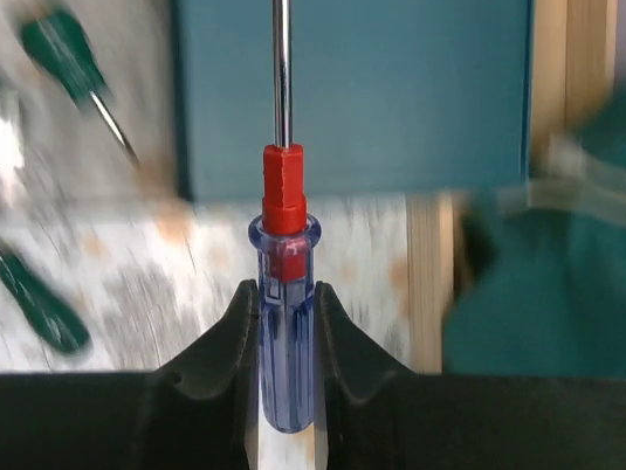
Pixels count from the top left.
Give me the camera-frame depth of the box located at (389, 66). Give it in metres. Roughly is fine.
I'd say 0.27 metres.
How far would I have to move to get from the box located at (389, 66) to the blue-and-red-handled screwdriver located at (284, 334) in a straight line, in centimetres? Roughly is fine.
Just about 20 centimetres.
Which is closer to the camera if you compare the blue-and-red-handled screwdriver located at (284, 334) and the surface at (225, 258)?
That's the blue-and-red-handled screwdriver located at (284, 334).
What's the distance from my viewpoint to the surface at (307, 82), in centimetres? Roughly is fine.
25 centimetres, roughly.
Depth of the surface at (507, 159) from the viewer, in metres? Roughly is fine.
It's roughly 0.31 metres from the lens.
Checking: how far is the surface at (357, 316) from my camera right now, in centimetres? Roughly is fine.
It's 47 centimetres away.
